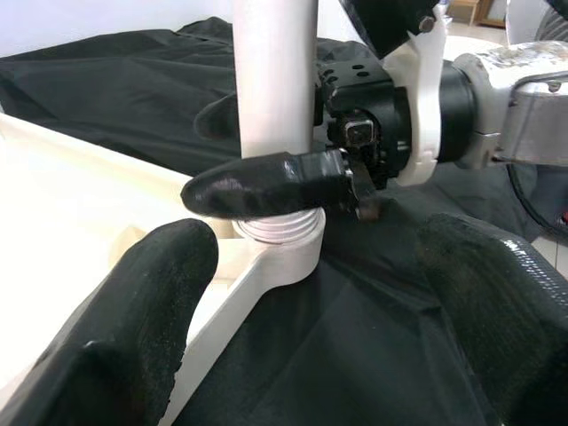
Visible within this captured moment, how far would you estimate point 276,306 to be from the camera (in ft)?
0.64

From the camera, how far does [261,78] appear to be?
0.15 m

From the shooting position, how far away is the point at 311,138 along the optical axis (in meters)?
0.17

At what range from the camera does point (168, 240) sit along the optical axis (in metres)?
0.08

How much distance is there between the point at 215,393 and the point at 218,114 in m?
0.14

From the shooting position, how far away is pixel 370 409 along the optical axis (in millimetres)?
155

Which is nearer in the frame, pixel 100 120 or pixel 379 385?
pixel 379 385

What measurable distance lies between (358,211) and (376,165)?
0.03 m

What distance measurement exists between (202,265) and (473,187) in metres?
0.25

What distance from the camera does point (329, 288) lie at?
205mm

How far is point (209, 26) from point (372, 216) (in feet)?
1.88

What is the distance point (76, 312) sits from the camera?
6.2 cm

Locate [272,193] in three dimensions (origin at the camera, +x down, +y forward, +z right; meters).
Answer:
(-0.007, 0.142, -0.006)

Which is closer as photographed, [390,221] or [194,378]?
[194,378]

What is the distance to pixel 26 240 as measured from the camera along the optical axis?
0.22 m

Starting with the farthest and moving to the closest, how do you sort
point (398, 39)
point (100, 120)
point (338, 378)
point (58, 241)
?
point (100, 120)
point (58, 241)
point (338, 378)
point (398, 39)

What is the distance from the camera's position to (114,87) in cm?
36.7

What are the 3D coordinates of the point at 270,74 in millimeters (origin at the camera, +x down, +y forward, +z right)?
(-56, 148, -7)

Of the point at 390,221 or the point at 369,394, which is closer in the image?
the point at 369,394

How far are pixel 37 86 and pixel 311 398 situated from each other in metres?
0.38

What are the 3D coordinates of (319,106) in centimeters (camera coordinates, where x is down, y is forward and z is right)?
(-5.1, 17.6, 1.5)

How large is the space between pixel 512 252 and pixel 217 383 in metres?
0.14

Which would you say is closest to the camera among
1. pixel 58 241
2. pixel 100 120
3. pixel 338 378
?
pixel 338 378
